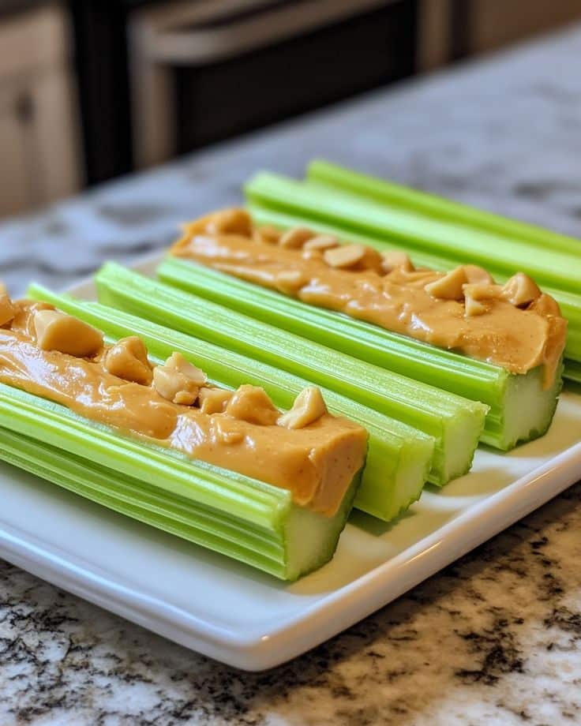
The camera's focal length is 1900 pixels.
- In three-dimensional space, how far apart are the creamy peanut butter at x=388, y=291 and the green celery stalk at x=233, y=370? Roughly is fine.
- About 4 cm apart.
